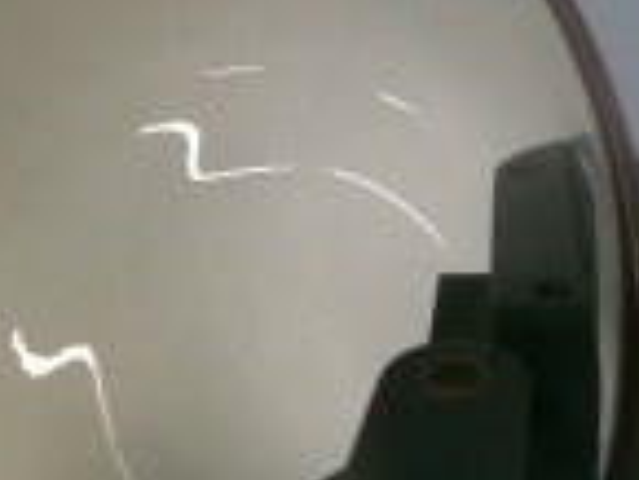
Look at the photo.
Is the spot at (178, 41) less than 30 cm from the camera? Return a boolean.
true
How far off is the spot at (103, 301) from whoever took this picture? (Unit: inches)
around 6.3 in
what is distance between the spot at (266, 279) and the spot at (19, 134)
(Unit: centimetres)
around 4.5 cm
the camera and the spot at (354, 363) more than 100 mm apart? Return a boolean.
true
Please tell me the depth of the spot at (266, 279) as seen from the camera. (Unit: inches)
around 5.7 in
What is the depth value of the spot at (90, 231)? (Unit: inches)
around 6.4 in
